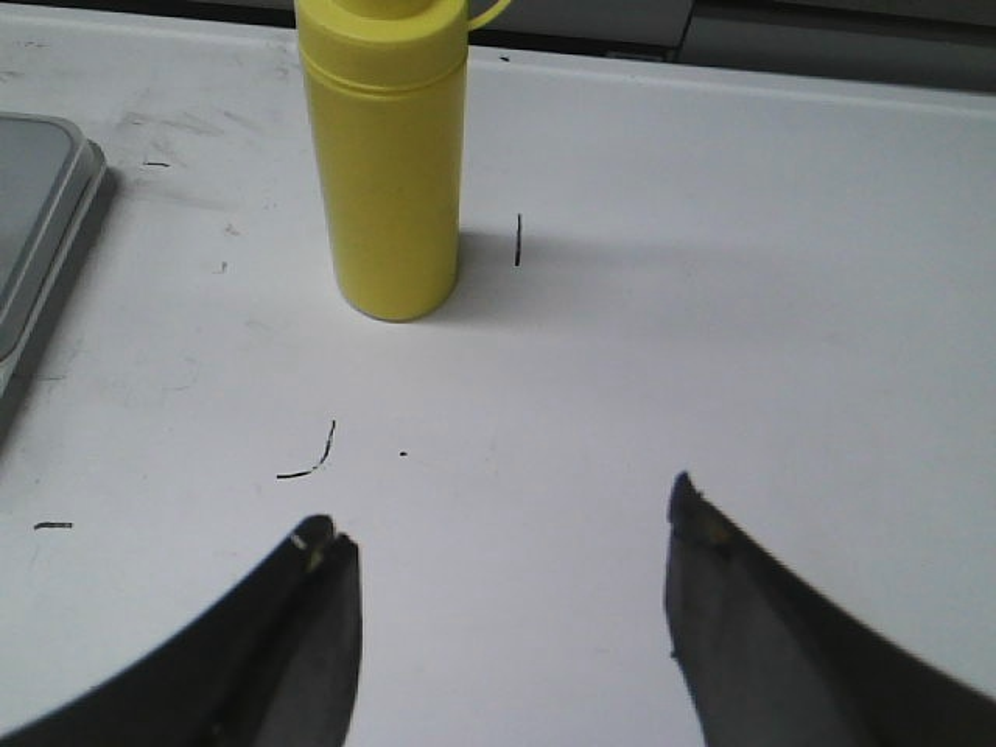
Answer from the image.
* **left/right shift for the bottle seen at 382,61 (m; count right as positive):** -0.042
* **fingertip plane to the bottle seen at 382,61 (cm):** 18.4
